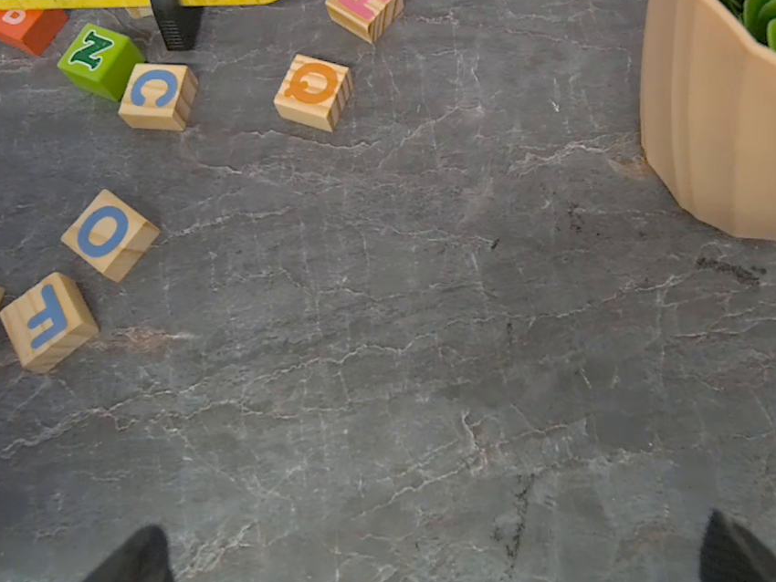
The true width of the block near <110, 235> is 3.4 centimetres.
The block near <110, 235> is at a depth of 28.7 centimetres.
